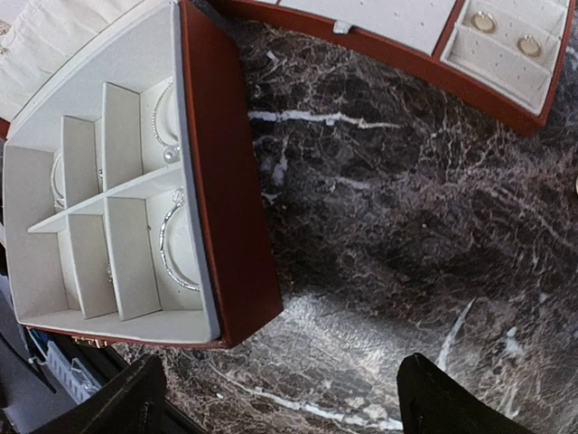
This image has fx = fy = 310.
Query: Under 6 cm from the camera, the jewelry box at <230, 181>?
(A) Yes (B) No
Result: (B) No
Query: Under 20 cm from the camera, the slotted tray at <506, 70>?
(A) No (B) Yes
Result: (B) Yes
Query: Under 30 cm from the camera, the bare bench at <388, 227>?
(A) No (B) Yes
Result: (B) Yes
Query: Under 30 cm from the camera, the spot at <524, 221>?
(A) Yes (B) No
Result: (A) Yes
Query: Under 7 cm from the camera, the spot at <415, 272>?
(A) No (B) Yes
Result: (A) No
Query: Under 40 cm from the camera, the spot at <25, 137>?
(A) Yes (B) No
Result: (A) Yes
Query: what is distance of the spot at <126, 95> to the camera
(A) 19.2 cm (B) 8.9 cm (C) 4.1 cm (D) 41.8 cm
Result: (A) 19.2 cm
